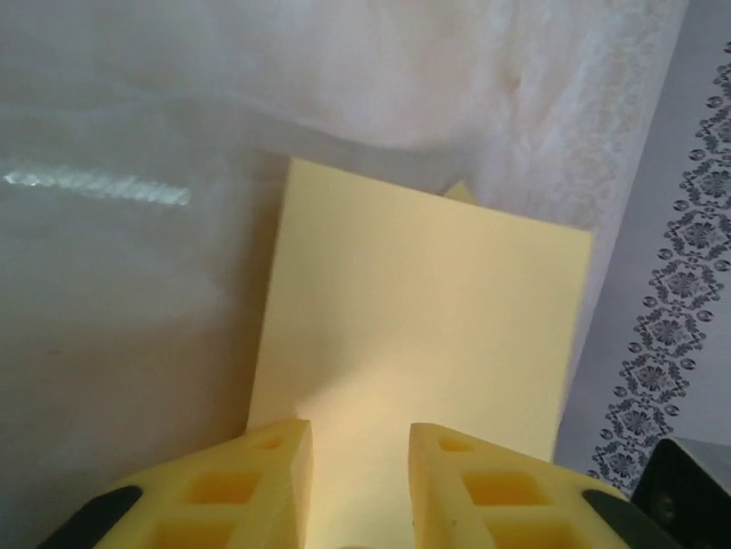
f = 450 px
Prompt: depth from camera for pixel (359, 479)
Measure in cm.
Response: roughly 10.7 cm

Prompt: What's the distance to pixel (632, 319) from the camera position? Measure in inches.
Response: roughly 21.8 in

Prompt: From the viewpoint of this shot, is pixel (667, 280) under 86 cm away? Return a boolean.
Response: true

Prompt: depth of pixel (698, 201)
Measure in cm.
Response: roughly 51.8 cm

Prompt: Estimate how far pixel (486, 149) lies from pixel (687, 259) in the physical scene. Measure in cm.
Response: roughly 50.3 cm

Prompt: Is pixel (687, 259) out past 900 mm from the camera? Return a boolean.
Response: false

